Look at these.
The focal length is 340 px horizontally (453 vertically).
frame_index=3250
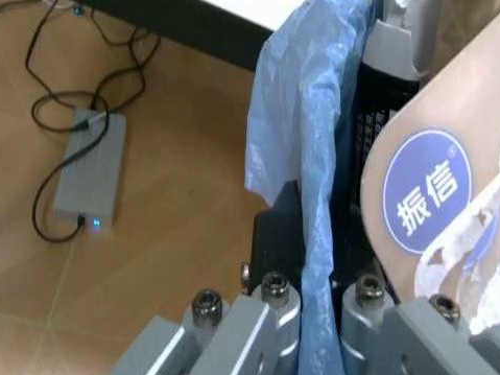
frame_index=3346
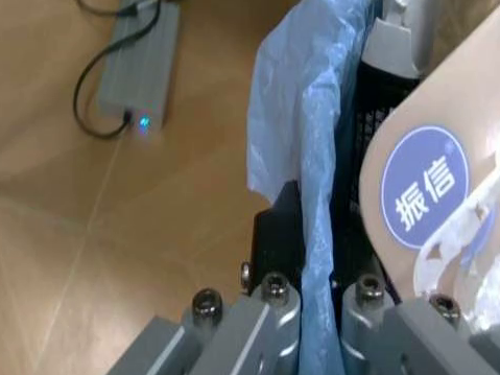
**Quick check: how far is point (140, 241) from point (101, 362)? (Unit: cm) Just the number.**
18.3

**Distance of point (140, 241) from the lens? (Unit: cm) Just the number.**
70.8

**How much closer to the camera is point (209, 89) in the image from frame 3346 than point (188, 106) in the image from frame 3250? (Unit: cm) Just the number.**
30.1

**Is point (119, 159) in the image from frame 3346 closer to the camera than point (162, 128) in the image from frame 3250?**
yes

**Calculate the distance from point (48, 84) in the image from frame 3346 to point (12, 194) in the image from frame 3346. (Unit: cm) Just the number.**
20.4

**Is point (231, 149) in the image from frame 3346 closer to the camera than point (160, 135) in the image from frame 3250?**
yes

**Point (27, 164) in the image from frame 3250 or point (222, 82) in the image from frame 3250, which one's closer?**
point (27, 164) in the image from frame 3250

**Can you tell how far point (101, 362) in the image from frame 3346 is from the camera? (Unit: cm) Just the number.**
61.9

